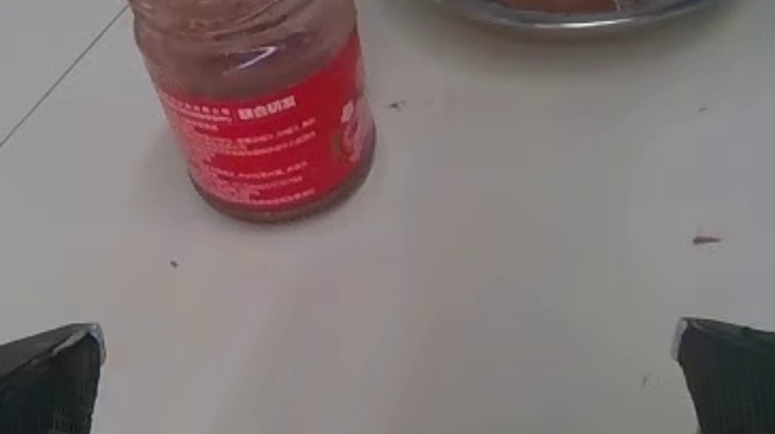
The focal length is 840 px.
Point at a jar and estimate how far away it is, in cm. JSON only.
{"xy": [243, 9], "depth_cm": 19.0}
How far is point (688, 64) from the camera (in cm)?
25.9
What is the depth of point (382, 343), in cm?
21.9
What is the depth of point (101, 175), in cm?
27.5
